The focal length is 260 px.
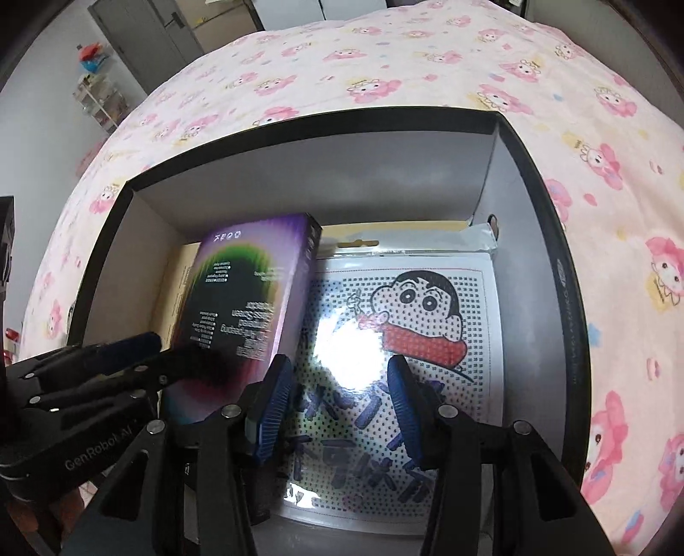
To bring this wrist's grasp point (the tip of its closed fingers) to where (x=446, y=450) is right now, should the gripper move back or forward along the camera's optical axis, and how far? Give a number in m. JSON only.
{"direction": "back", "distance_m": 0.069}

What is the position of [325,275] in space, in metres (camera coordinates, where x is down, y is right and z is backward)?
(-0.010, -0.008, -0.162)

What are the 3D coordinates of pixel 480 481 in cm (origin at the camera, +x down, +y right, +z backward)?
(4.5, 3.4, -4.4)

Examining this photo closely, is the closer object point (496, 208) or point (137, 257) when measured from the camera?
point (496, 208)

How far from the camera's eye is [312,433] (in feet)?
0.426

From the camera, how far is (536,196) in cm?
8.7

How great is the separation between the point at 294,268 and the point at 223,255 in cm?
6.1

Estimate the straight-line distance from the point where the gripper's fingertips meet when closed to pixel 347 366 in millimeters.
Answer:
11

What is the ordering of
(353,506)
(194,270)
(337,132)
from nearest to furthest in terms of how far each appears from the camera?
(353,506) < (337,132) < (194,270)

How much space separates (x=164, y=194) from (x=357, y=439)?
0.786 ft

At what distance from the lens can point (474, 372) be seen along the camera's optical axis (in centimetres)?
12.2

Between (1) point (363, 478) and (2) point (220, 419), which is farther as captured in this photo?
(1) point (363, 478)

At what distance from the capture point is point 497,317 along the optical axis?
0.421 ft

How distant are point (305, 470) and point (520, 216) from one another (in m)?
0.179

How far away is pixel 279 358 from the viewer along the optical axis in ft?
0.373

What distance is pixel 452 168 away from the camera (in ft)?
0.485

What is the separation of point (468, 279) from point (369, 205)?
0.095 metres

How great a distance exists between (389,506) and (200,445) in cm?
10.8

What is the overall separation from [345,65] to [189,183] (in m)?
0.396

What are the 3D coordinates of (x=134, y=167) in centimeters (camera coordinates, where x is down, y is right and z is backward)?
(-25.9, -42.6, -38.0)

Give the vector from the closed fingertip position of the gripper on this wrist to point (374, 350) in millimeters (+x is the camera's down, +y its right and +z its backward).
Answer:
(-6, 18, -9)

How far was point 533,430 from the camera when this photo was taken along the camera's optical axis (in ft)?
0.188

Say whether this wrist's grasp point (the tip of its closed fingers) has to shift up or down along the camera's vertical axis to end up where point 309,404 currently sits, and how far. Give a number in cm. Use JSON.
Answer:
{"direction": "down", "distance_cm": 2.6}

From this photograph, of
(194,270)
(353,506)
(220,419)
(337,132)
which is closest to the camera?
(220,419)

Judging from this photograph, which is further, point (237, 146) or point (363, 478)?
point (237, 146)

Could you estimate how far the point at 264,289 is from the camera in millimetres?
143

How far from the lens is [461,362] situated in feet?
0.408
